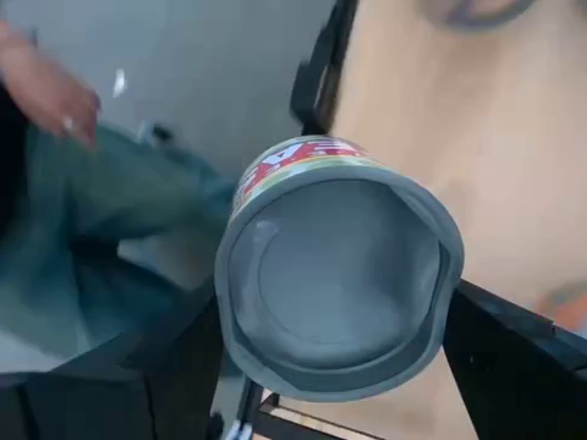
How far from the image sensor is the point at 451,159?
0.205m

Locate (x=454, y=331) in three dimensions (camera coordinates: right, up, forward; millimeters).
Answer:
(39, -27, 94)

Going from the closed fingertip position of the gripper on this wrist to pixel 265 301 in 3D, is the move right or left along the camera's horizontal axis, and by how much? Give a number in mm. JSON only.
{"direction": "left", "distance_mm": 20}

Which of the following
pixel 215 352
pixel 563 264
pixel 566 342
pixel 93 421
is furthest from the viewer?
pixel 563 264

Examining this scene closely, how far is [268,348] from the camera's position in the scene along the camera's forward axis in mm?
116

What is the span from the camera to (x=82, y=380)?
0.146 feet

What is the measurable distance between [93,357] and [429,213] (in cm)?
8.0

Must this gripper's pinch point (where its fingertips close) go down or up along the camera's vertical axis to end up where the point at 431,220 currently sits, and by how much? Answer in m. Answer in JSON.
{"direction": "up", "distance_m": 0.019}

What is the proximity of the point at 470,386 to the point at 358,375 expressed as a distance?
0.107 feet

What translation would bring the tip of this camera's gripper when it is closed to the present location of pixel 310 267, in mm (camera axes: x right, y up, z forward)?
(-7, 5, 7)

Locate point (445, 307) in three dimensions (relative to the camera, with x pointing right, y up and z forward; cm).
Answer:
(3.8, -2.2, 9.7)

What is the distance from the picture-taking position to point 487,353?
0.080 metres

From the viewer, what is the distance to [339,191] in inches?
4.49

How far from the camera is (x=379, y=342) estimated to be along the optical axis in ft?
0.369

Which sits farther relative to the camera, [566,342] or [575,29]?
[575,29]

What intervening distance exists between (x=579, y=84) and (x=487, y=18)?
5.8 cm

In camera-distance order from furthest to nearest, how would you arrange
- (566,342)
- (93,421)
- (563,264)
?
(563,264) > (566,342) > (93,421)

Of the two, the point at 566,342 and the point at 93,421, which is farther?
the point at 566,342

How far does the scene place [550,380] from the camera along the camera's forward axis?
0.063 m

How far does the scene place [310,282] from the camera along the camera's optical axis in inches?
4.58

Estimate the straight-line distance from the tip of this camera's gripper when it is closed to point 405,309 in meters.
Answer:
0.021

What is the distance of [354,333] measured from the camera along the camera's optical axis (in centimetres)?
11.4

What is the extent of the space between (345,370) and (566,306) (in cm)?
13.2

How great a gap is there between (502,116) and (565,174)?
4.2cm

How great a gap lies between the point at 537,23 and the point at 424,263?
0.562 ft

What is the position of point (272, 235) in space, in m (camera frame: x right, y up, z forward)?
(-0.006, -0.004, 0.114)

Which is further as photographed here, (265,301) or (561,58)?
(561,58)
